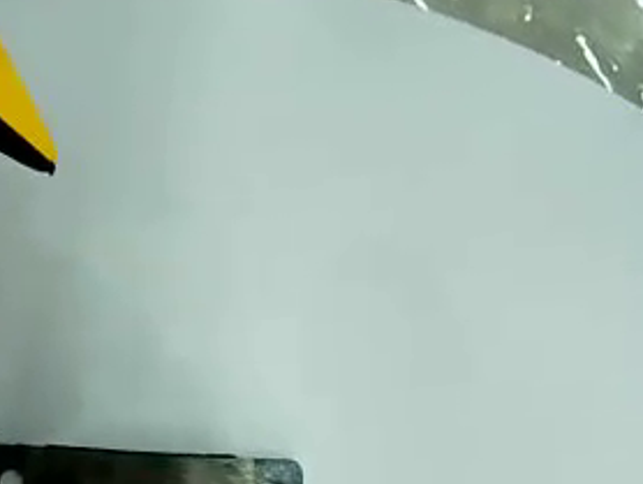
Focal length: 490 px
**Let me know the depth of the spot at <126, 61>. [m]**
0.278 m.

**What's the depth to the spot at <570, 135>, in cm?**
40.8 cm.

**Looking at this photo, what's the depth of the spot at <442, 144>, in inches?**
12.9 in.

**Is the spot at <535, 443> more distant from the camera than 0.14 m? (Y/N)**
Y.

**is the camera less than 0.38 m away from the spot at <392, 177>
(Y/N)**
Y.

